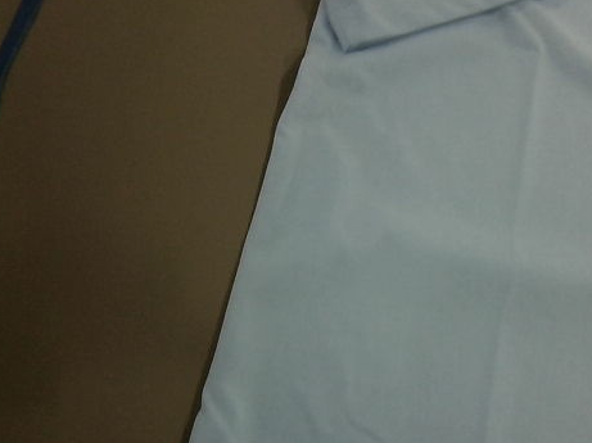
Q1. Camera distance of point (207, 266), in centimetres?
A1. 26.7 centimetres, roughly.

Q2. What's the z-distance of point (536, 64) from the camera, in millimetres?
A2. I'd estimate 346 millimetres.

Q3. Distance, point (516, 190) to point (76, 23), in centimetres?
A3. approx 23.5 centimetres

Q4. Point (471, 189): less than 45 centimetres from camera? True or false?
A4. True.

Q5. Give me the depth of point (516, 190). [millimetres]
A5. About 321 millimetres.

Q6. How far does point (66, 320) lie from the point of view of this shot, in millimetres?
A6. Its depth is about 246 millimetres.

